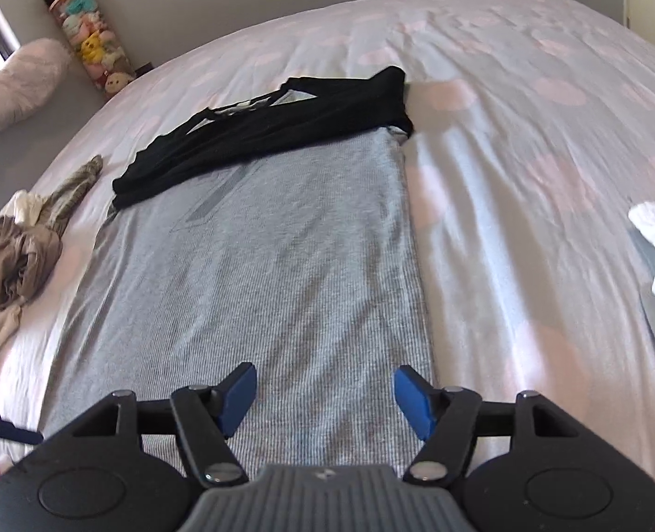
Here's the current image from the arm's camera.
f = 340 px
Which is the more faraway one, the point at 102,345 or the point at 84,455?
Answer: It's the point at 102,345.
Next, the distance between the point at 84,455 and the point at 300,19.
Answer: They're about 1125 millimetres apart.
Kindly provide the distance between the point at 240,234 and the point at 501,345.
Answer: Roughly 233 millimetres in a straight line.
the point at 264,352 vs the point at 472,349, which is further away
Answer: Looks like the point at 264,352.
